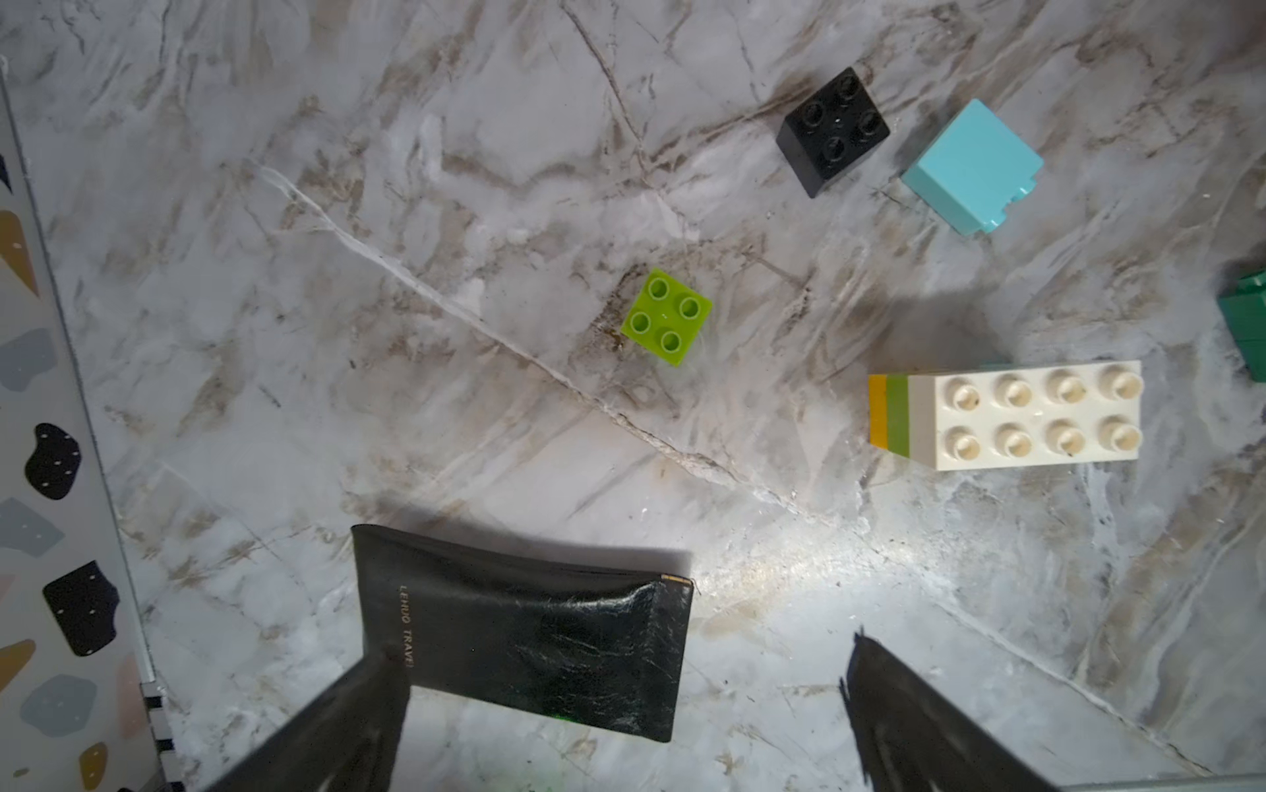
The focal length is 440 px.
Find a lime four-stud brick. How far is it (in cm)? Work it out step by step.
Location: (666, 318)
Edge pixels: (636, 299), (697, 336)
Size in pixels = √((697 − 636)² + (336 − 299)²) = 71 px
Physical size ≈ 3.2 cm
Depth = focal length × physical size ÷ size in pixels = 440 × 3.2 ÷ 71 = 19.8 cm
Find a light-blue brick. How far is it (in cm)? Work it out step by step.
Location: (972, 169)
Edge pixels: (937, 137), (1009, 204)
Size in pixels = √((1009 − 937)² + (204 − 137)²) = 98 px
Physical size ≈ 4.0 cm
Depth = focal length × physical size ÷ size in pixels = 440 × 4.0 ÷ 98 = 18.0 cm
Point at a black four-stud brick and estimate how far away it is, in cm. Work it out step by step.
Location: (832, 129)
Edge pixels: (805, 100), (856, 164)
Size in pixels = √((856 − 805)² + (164 − 100)²) = 82 px
Physical size ≈ 3.3 cm
Depth = focal length × physical size ÷ size in pixels = 440 × 3.3 ÷ 82 = 17.7 cm
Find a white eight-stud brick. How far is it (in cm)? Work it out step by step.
Location: (1034, 416)
Edge pixels: (1024, 368), (1029, 465)
Size in pixels = √((1029 − 1024)² + (465 − 368)²) = 97 px
Physical size ≈ 3.1 cm
Depth = focal length × physical size ÷ size in pixels = 440 × 3.1 ÷ 97 = 14.1 cm
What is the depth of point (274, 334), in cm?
24.7
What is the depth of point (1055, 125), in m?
0.19
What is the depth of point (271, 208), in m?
0.24
